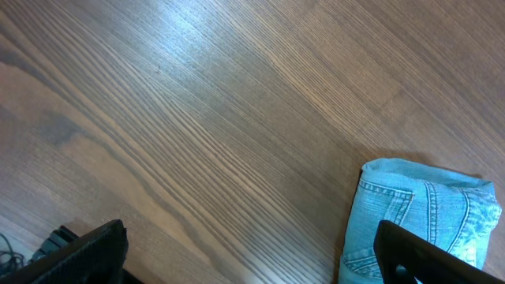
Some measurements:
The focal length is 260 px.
If this photo were printed as a transparency, would the pocket at 383,202 appear on the right or left when viewed face-up?

Right

Would the NumPy slice img[:, :img.shape[1] // 2] include the pocket at 383,202?

No

